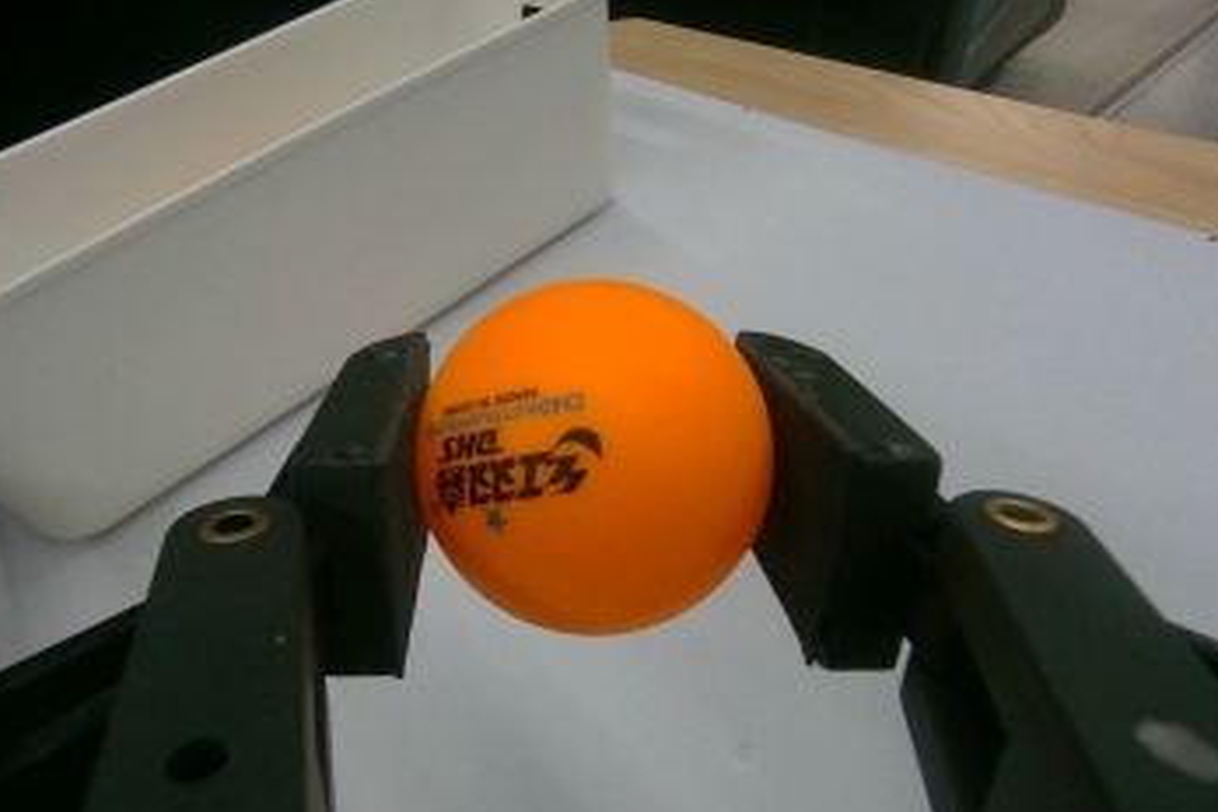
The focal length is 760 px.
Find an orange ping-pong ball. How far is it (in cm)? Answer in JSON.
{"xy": [596, 449], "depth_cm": 7.6}
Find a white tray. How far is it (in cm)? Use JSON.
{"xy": [99, 299], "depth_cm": 21.5}
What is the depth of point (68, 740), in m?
0.062
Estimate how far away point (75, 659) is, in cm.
6.7
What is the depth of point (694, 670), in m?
0.193
